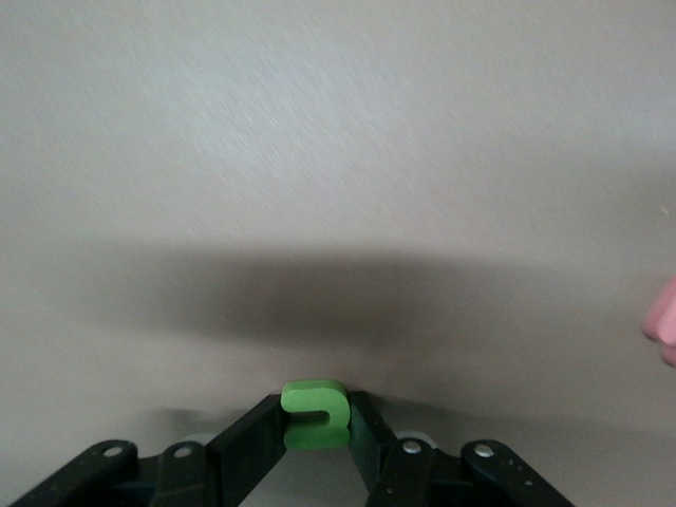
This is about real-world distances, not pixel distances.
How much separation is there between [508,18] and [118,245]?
15.4 centimetres

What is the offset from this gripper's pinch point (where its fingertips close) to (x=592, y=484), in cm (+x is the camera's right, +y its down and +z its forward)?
(11.2, 3.0, 0.1)

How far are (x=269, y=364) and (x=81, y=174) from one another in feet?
0.30

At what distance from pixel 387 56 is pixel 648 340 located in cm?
14.5

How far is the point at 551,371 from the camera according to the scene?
15.7 cm

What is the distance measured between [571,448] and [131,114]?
20.5 cm

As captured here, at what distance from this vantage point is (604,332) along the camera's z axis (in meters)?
0.16

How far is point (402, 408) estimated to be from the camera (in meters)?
0.15

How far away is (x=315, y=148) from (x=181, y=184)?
1.86 inches

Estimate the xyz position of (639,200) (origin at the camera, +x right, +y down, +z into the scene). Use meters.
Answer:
(0.110, -0.021, 0.149)

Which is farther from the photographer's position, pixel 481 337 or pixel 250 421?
pixel 481 337

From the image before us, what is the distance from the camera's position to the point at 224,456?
11.1cm

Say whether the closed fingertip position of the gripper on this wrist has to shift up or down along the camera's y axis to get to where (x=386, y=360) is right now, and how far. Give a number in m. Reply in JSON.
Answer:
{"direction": "up", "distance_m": 0.024}

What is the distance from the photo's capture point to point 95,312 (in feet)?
0.47

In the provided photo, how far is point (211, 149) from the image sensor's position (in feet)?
0.45

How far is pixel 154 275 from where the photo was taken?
14.2 cm

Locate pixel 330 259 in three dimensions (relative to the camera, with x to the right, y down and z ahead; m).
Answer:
(-0.004, 0.000, 0.145)

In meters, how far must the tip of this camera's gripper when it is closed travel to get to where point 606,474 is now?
0.12

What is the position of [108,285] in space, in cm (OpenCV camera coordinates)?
(-8.1, 1.0, 14.2)

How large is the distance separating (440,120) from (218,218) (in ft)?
0.28

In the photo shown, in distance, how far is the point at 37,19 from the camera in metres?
0.13

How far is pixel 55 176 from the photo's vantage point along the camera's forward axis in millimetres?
136

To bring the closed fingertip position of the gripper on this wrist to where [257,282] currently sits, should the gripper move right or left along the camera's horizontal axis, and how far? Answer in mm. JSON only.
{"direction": "left", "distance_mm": 19}

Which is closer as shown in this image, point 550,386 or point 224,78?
point 224,78
